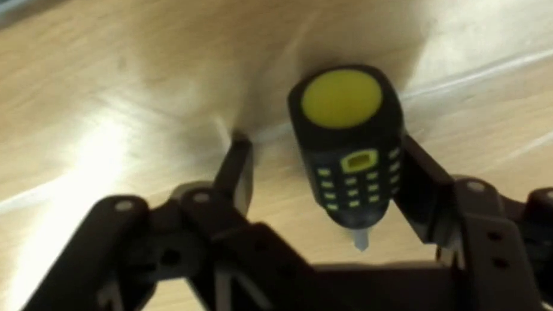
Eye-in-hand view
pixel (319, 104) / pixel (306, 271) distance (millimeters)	62
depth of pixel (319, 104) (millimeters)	135
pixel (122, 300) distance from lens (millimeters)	103
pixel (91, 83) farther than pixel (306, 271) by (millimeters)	53
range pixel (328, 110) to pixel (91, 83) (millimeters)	76
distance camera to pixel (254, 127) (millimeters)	159
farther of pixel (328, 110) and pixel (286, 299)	pixel (328, 110)
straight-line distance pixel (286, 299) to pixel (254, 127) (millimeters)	89
